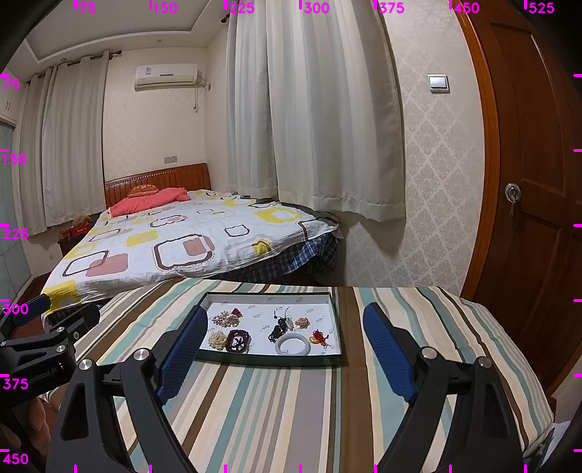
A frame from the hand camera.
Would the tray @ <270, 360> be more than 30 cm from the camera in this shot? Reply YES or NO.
YES
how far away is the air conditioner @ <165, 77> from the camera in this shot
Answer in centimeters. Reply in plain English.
184.5 cm.
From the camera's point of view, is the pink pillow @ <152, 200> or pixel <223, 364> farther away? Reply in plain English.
I think the pink pillow @ <152, 200>.
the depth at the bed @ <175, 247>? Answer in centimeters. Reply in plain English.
Roughly 88.2 cm from the viewpoint.
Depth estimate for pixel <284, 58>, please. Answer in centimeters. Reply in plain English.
Its depth is about 98.4 cm.
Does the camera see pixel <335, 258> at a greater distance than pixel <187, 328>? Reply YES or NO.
YES
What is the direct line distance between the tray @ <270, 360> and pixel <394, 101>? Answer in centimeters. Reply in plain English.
Roughly 100.0 cm.
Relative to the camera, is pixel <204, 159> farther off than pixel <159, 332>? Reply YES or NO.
YES
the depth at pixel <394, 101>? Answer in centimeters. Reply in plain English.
Looks like 68.7 cm.
